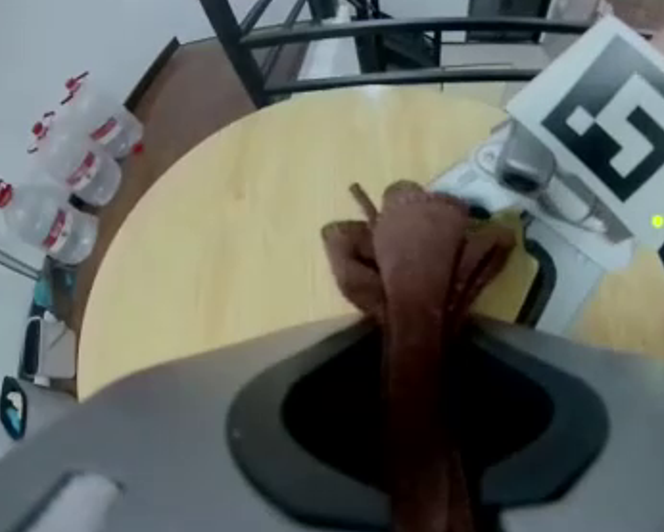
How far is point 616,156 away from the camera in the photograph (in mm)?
87

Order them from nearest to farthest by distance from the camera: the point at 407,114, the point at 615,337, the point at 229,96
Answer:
1. the point at 615,337
2. the point at 407,114
3. the point at 229,96

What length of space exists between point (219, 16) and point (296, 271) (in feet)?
2.407

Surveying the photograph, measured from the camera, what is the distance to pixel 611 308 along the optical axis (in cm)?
18.8

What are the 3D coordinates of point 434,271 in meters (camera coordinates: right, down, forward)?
(0.034, 0.003, 0.095)

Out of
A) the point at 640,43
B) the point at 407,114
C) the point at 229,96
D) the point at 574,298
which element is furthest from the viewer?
the point at 229,96

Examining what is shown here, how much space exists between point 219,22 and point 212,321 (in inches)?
29.39

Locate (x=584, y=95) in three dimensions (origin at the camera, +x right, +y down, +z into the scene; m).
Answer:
(0.116, -0.073, 0.085)

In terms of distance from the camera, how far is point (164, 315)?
30.7cm

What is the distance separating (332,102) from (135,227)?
30.0 cm

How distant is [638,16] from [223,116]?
402.1 centimetres

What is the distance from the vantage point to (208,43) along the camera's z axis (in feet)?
5.412

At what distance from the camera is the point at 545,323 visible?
5.81 inches

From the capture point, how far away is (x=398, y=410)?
9.9cm

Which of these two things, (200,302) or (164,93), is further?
(164,93)

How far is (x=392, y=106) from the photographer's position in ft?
0.980

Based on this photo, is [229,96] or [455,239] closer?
[455,239]

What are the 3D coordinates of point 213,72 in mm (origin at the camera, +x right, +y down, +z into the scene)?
(-788, -1111, 1505)

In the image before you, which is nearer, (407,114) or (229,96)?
(407,114)

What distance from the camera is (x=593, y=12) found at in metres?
1.569

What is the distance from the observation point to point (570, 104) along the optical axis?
0.298 feet

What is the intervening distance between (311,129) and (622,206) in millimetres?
313

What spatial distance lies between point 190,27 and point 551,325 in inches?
108.43
